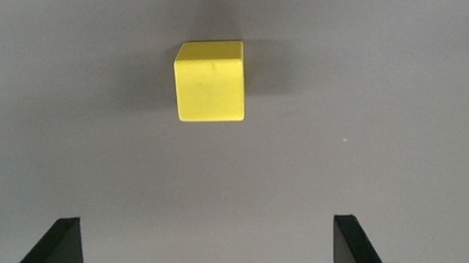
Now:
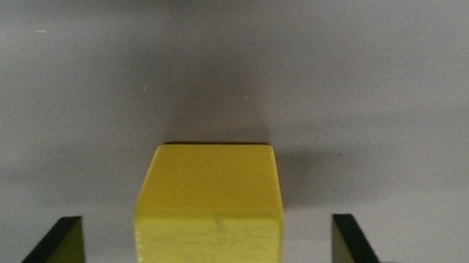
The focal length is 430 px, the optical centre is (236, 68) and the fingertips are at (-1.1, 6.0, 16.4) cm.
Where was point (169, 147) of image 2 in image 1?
[189, 43]
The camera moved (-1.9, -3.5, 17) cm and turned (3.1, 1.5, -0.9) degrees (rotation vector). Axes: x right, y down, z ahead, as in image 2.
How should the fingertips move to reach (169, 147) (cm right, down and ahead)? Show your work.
Same point in image 1: (189, 43)
Lens distortion: small
Without the rotation = (189, 43) rotated by (-3.1, -1.5, 0.9) degrees = (178, 65)
Disparity in y = 65 - 147 = -82 px
Pixels from centre = 65 - 68 = -3 px
Depth = (focal length * move down - pixels from centre * move ahead) / disparity = (430 * (-3.5) - (-3) * 17) / (-82) = (-1505 - (-51)) / (-82) = -1454 / (-82) = 17.7 cm
Right of the camera = (x - centre x) * depth / focal length = (169 - 236) * 17.7 / 430 = -2.8 cm
Down from the camera = (y - centre y) * depth / focal length = (147 - 68) * 17.7 / 430 = 3.3 cm
Offset = (right, down, depth) - fingertips = (-2.8, 3.3, 17.7) - (-1.1, 6.0, 16.4) = (-1.7, -2.7, 1.3) cm
Between the fingers? no
